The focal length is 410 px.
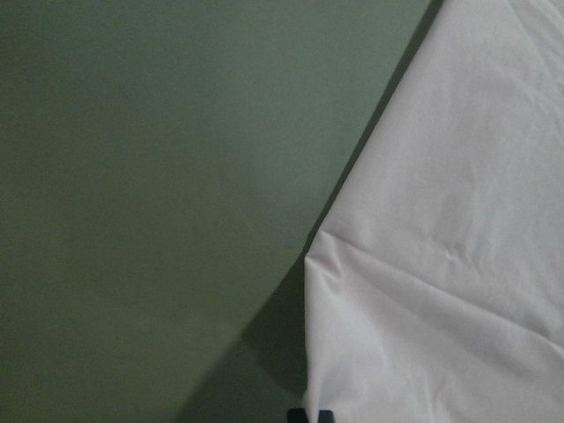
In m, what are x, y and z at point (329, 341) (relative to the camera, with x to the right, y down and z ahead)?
(0.020, 0.056, 0.180)

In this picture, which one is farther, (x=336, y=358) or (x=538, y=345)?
(x=538, y=345)

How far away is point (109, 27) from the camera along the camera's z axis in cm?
20.1

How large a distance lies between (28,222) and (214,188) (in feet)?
0.292

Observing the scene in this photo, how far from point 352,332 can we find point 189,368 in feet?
0.263

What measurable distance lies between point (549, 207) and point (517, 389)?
0.097 m

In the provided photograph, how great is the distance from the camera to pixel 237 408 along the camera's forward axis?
0.200 m

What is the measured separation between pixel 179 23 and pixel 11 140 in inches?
3.89

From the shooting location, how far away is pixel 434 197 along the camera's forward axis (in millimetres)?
211

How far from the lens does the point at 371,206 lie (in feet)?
0.684

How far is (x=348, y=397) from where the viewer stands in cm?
18.7

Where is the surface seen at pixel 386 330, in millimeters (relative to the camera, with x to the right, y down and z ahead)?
(52, 59, 206)

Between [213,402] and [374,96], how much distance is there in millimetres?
173

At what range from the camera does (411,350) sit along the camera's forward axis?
0.207m

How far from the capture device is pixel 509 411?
0.211m

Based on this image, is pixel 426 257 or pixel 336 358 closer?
pixel 336 358

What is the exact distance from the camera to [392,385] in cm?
20.2

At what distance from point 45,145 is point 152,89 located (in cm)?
5.8

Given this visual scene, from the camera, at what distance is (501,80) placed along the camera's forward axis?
217 millimetres

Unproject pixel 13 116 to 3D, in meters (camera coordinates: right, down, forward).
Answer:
(-0.129, -0.047, 0.196)
